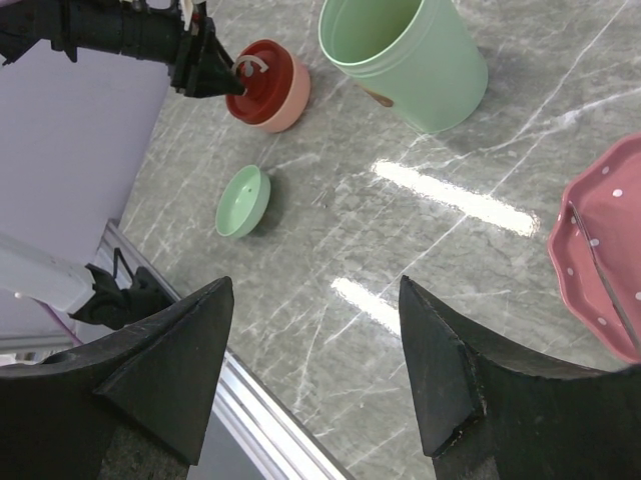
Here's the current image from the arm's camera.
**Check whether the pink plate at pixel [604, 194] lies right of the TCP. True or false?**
True.

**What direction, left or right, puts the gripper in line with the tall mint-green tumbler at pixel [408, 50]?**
Right.

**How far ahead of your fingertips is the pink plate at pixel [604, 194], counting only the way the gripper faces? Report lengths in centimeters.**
About 15.8 cm.

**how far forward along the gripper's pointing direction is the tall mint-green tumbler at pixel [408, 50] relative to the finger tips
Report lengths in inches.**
About 9.1 in.

